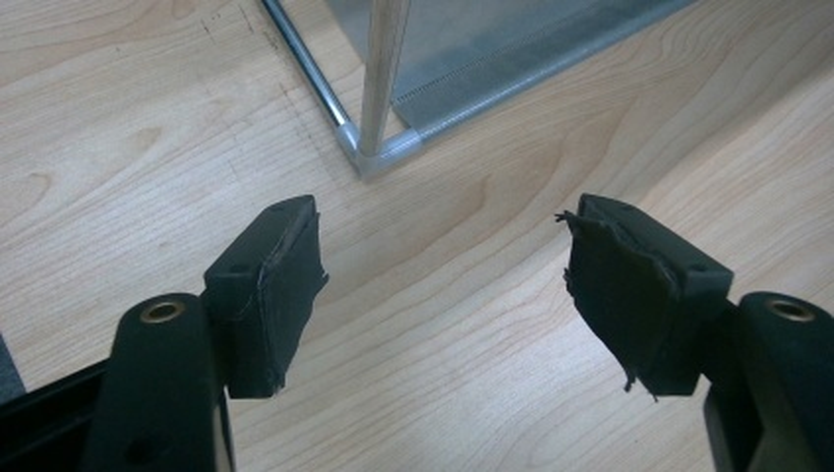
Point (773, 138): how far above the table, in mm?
0 millimeters
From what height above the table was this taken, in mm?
203 millimeters
